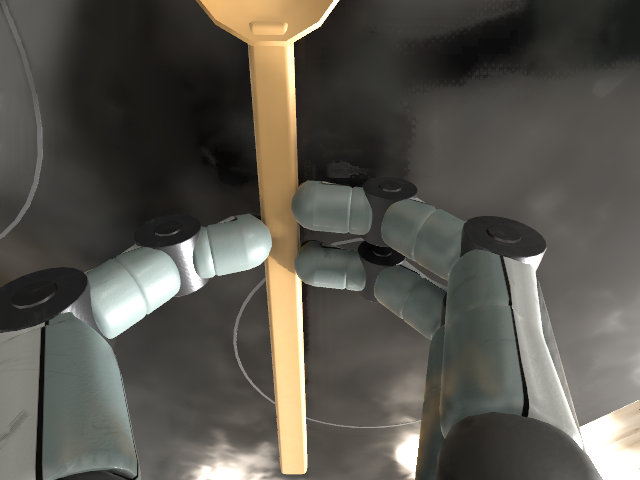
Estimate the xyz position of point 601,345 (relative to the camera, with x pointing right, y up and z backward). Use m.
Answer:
(0.152, -0.057, -0.182)

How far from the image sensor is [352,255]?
4.37 inches

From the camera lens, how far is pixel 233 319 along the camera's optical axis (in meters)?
0.175

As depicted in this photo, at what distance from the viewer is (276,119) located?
0.092 metres

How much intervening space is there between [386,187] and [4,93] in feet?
0.440

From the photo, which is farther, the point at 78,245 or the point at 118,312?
the point at 78,245

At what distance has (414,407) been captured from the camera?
0.711 ft

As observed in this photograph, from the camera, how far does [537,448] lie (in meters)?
0.039

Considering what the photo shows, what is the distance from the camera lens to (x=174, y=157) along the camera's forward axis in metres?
0.128

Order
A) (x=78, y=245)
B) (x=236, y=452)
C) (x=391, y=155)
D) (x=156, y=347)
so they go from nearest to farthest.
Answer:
(x=391, y=155)
(x=78, y=245)
(x=156, y=347)
(x=236, y=452)

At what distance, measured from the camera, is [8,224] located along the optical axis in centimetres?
14.5

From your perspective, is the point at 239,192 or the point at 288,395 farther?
the point at 288,395

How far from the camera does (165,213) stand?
0.141m

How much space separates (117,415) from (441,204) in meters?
0.124

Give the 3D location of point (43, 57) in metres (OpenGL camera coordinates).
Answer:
(-0.090, 0.060, -0.110)

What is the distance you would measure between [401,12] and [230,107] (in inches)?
2.45

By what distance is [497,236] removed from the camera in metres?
0.075

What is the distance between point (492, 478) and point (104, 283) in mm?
84

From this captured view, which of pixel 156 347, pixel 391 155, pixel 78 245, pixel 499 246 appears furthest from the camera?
pixel 156 347

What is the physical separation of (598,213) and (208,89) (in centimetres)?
15.9

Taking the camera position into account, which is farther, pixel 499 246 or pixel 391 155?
pixel 391 155

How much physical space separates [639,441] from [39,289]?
2.970m

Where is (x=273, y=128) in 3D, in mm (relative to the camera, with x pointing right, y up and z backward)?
(-13, 31, -93)
